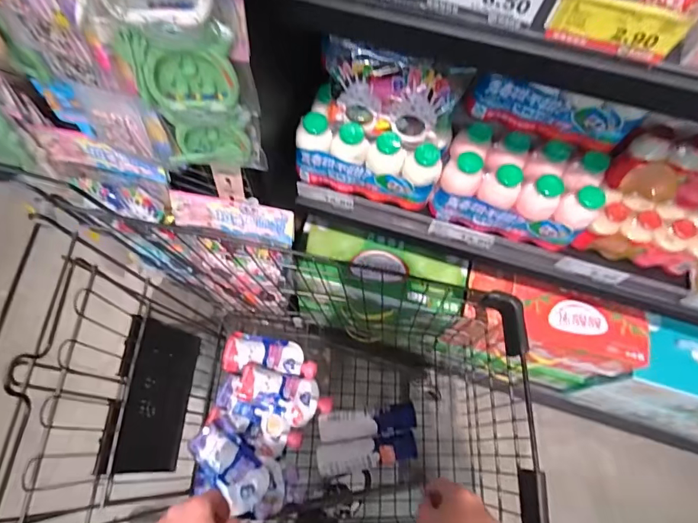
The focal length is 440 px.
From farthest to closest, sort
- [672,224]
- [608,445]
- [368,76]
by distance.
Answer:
[608,445]
[672,224]
[368,76]

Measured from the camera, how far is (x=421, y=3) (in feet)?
1.186

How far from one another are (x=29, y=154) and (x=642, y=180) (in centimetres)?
83.2

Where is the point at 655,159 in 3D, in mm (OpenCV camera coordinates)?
(380, -127, 556)

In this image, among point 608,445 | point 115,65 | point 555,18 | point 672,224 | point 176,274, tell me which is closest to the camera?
point 555,18

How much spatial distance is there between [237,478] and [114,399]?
0.871 ft

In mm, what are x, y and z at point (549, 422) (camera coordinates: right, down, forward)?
(567, 455, 1258)

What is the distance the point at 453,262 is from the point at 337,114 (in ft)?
1.381

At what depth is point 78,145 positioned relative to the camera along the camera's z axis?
0.587m

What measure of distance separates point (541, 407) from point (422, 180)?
0.947 m

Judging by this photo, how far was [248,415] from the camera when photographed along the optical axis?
809mm

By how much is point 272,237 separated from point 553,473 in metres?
1.107

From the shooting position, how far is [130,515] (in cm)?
61.0

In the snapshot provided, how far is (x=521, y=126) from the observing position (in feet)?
1.990

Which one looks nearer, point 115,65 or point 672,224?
point 115,65

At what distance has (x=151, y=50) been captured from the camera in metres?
0.337

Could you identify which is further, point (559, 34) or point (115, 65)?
point (115, 65)

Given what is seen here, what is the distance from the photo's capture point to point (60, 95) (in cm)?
51.1

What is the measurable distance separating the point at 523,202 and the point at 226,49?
42.8cm

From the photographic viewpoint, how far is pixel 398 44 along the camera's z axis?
0.509m

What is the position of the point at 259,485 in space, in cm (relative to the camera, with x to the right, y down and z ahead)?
(-15.5, 38.7, 74.9)

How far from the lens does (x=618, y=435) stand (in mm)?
1199

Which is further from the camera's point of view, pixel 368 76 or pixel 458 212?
pixel 458 212
